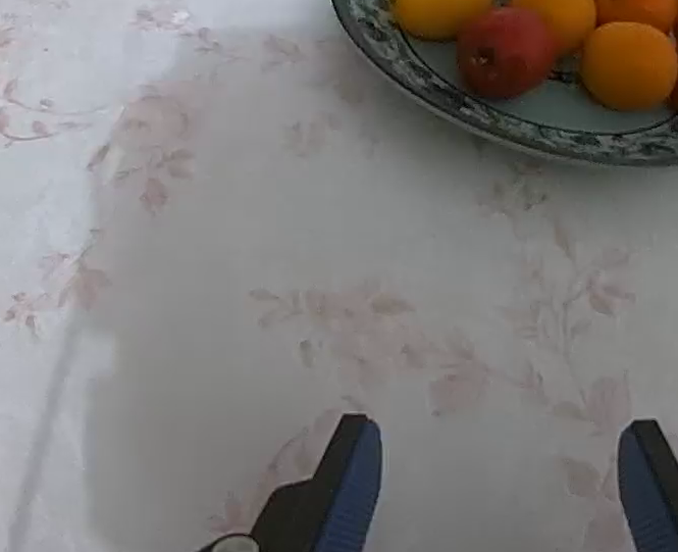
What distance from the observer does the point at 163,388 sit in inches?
5.84

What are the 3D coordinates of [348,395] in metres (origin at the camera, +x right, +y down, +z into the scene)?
(0.002, 0.028, 0.148)

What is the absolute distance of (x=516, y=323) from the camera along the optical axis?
15.9 cm

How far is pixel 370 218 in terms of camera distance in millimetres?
176

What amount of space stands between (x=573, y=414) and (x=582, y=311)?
0.03 meters

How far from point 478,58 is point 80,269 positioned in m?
0.13

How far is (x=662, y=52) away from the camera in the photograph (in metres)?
0.18

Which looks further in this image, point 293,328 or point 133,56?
point 133,56

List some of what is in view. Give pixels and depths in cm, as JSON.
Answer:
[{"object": "fruit plate", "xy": [419, 84], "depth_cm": 19.0}]

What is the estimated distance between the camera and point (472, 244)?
172mm

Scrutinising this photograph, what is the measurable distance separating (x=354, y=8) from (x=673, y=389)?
6.37 inches

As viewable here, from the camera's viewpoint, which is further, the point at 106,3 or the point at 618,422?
the point at 106,3

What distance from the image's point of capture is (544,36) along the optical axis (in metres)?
0.18

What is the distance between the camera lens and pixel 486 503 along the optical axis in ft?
0.44

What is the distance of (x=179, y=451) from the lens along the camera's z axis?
5.52 inches

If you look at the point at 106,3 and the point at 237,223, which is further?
the point at 106,3

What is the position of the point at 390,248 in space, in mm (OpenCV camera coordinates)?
(14, -7, 171)

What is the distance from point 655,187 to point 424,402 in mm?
110
